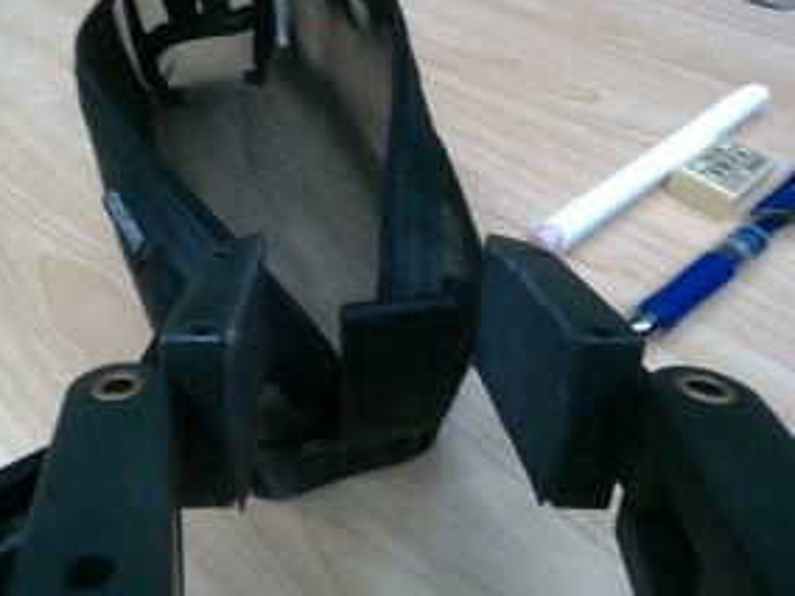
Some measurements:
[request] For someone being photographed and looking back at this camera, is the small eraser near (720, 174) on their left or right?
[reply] Left
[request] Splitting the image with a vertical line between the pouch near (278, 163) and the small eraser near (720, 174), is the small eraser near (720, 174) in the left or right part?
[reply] Right
